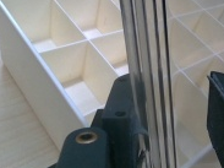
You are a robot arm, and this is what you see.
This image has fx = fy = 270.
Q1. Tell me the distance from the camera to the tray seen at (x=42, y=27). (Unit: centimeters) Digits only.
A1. 26.7

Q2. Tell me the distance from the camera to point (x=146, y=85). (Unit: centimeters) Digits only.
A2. 7.7

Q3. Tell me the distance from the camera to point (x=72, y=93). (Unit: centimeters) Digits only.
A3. 24.7

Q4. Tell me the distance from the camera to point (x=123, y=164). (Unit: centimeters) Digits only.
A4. 7.9

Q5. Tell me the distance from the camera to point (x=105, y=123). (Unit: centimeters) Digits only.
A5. 7.6

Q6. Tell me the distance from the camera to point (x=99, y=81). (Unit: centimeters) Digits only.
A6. 23.6

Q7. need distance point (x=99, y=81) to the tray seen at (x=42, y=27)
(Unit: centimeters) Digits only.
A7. 8.3

